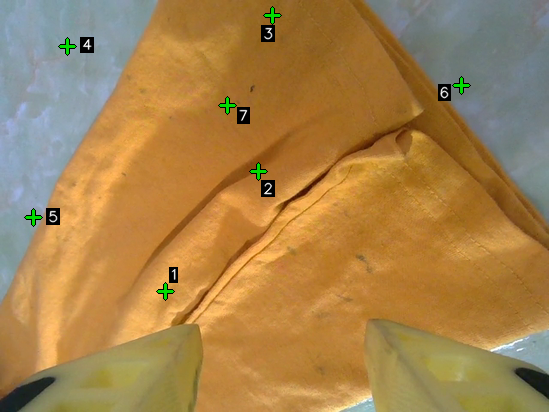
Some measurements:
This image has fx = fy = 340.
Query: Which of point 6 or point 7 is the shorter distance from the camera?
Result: Point 6
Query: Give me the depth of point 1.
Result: 0.195m
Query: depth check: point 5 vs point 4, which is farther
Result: Point 5
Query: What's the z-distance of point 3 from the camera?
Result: 0.133m
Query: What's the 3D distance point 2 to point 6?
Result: 0.084m
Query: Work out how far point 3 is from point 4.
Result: 0.136m
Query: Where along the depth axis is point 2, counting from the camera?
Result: 0.149m
